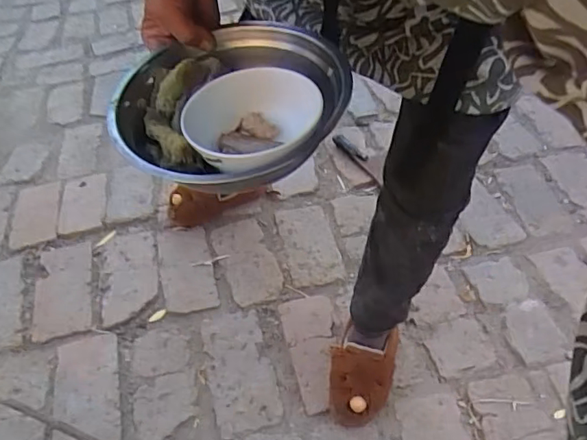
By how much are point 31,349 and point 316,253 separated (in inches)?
23.33

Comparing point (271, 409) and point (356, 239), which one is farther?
point (356, 239)

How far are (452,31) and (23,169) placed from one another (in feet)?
3.981

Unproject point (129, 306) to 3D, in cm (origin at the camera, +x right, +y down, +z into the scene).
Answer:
(-32.8, 17.4, 103.2)

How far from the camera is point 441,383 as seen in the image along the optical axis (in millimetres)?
910

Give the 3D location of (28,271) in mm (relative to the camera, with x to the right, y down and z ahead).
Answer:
(-575, 111, 1117)

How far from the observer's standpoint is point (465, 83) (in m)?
0.516

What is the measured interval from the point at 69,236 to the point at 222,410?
0.563 metres

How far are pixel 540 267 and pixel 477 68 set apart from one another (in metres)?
0.700

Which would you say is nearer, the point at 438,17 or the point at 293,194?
the point at 438,17

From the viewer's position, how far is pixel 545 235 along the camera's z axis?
1129mm

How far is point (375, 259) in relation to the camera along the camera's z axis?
76.9 centimetres

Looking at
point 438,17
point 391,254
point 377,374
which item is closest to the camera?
point 438,17

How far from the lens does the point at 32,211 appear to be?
124.5 cm

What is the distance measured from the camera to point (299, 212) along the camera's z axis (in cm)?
120.9

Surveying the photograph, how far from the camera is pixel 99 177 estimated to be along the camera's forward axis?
1.321 metres

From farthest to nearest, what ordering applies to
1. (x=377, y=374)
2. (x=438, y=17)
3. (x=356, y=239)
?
(x=356, y=239), (x=377, y=374), (x=438, y=17)

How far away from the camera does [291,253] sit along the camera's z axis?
1.117m

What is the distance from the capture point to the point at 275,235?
1155 millimetres

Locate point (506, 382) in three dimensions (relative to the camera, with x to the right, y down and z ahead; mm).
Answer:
(371, 284, 898)

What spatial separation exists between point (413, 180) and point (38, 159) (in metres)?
1.160

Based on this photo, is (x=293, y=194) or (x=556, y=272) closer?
(x=556, y=272)

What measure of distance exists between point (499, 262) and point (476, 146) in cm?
60.3
